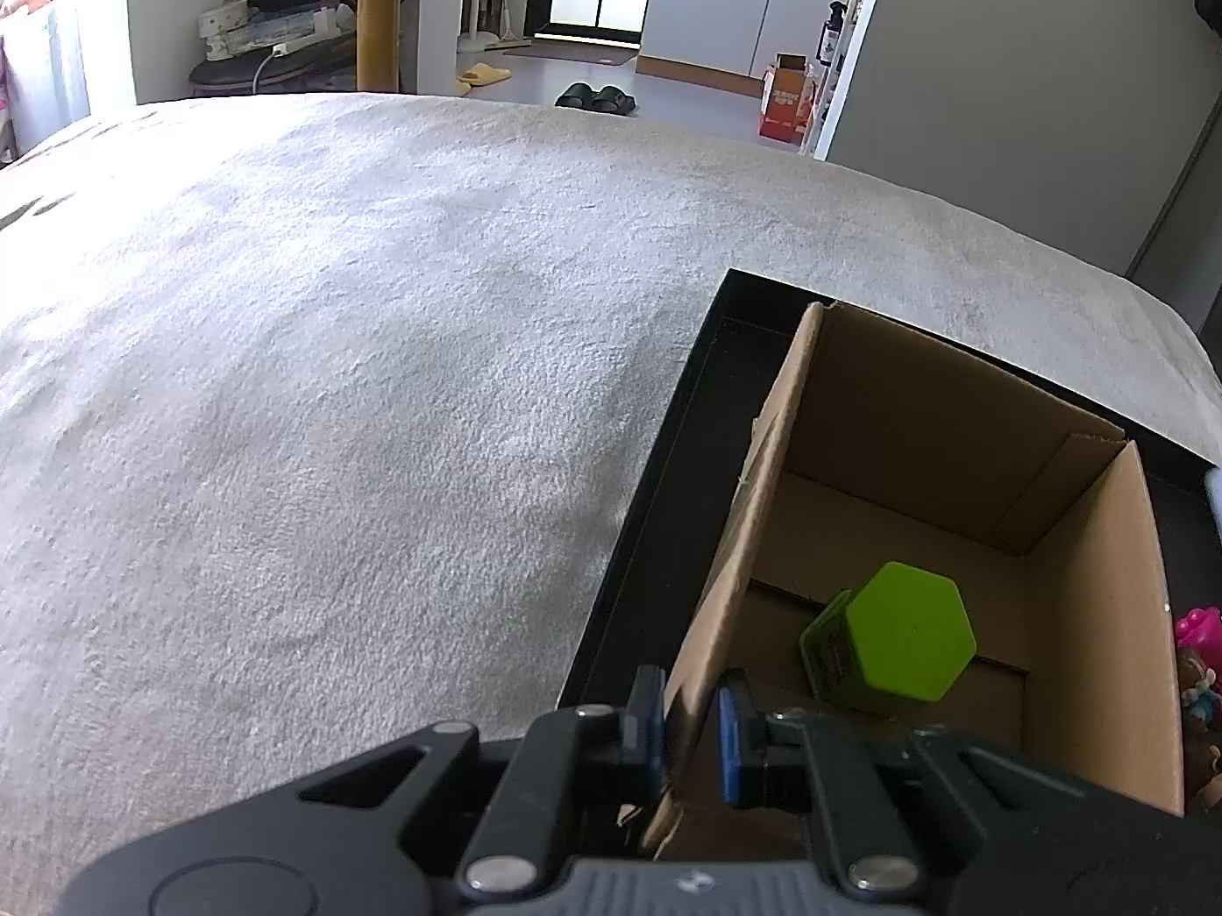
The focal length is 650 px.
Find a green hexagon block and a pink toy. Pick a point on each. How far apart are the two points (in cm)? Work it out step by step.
Green hexagon block: pixel (893, 640), depth ≈ 20.8 cm
Pink toy: pixel (1200, 628), depth ≈ 27.6 cm
Difference across the image ≈ 21.3 cm
Depth difference = 27.6 − 20.8 = 6.8 cm
Straight-line distance = √(difference across the image² + depth difference²) = √(21.3² + 6.8²) = 22.4 cm
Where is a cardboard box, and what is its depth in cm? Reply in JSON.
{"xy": [888, 446], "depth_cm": 27.2}
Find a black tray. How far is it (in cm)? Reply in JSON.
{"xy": [669, 537], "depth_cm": 27.3}
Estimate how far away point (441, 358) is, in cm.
32.2
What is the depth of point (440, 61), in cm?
136.5
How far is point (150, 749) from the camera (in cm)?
17.7
